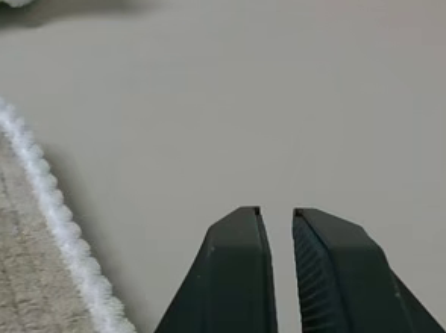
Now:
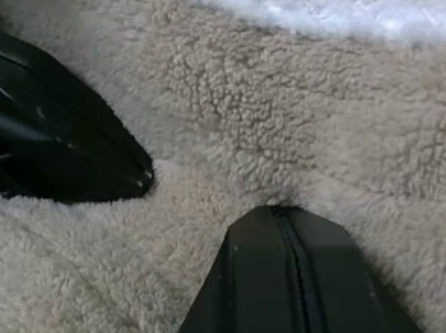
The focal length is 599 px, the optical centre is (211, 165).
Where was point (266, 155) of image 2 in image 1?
out of view
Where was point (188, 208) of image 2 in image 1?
out of view
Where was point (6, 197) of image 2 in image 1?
out of view
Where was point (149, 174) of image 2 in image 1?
out of view
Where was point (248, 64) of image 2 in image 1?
out of view
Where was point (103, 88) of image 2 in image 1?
out of view
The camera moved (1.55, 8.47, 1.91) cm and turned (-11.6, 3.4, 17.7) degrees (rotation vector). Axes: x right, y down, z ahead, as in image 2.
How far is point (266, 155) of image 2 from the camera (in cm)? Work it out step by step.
Same point in image 1: out of view, so can't triangulate
Depth ~ 9.6 cm
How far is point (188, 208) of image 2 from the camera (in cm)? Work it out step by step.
Same point in image 1: out of view, so can't triangulate
Depth ~ 9.8 cm
